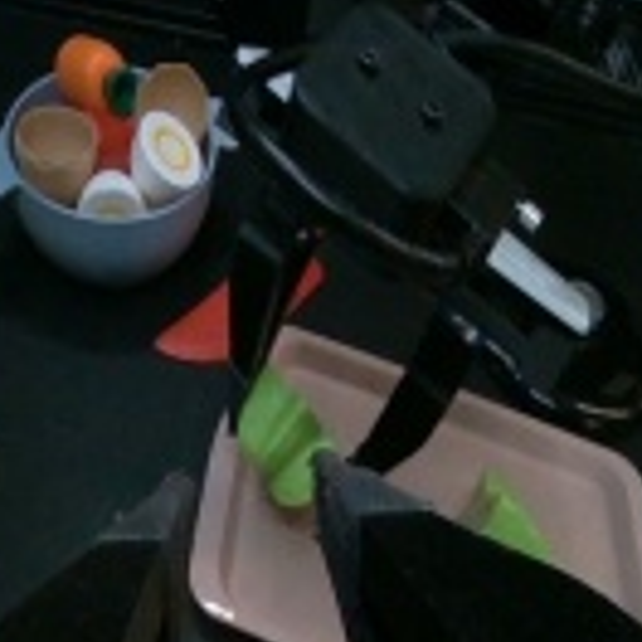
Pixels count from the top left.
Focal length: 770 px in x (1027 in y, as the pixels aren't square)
> Which is closer: the spot at pixel <162, 51>, the spot at pixel <620, 483>?
The nearer one is the spot at pixel <620, 483>.
> Work out how far the bowl at pixel <109, 182> is from the camera's viewpoint. [millimetres]
Roughly 422mm from the viewpoint.
> Which of these is closer to the viewer: the spot at pixel <639, 128> or the spot at pixel <119, 104>?
the spot at pixel <119, 104>
> What's the z-distance of the spot at pixel <21, 138> from the camera (millimetres)?
Approximately 427mm.
> I'd like the distance from the camera to the spot at pixel <162, 89>. [millimetres]
Looks like 460mm.
> Less than 260mm from the camera: is that where the spot at pixel <196, 401> is? Write 1 for yes and 0 for no.
0
